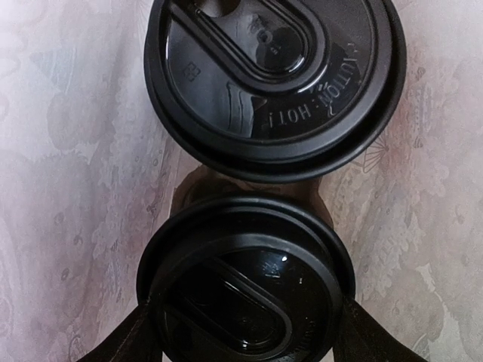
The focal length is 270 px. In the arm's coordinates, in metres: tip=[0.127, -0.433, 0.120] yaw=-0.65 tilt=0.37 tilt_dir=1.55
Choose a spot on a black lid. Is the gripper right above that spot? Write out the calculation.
Black lid: at (245, 277)
Spot straight below the gripper: (245, 313)
Offset right in the picture: about 0.003 m
Offset up in the picture: about 0.021 m
Picture right, in the arm's axes = (cos(yaw), sin(yaw)) = (cos(-0.65), sin(-0.65)) = (0.796, -0.605)
Picture up, in the arm's axes = (-sin(yaw), cos(yaw)) = (0.605, 0.796)
Move = offset right * picture right + offset up * picture up = 0.003 * (0.796, -0.605) + 0.021 * (0.605, 0.796) = (0.015, 0.015) m
Goal = tip + move = (0.127, -0.433) + (0.015, 0.015) = (0.142, -0.418) m
Length of the move = sqrt(0.015^2 + 0.015^2) = 0.021 m
Lined up (within 0.02 m)? 0.021 >= 0.02, so no
